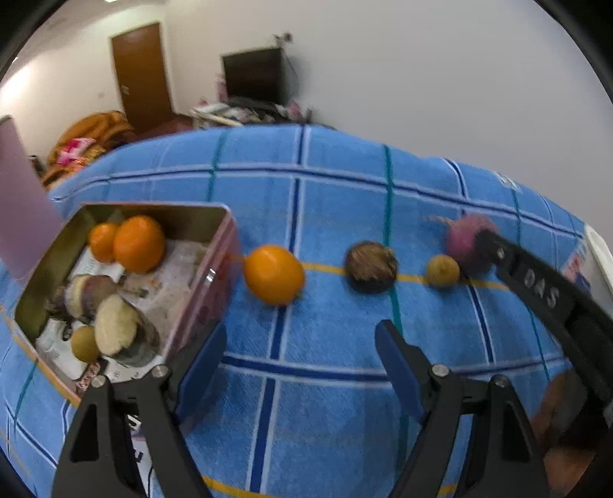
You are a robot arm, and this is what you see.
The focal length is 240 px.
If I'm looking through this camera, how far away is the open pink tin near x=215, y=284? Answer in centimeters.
I'd estimate 13 centimeters.
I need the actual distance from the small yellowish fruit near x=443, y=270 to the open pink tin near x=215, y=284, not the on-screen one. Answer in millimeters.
156 millimeters
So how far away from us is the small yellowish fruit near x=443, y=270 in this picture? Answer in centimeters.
About 15 centimeters from the camera.
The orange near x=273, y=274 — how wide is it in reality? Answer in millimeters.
Just about 34 millimeters.
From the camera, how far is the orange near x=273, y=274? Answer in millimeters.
About 137 millimeters.
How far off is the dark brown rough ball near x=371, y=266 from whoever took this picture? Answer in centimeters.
Somewhere near 15 centimeters.
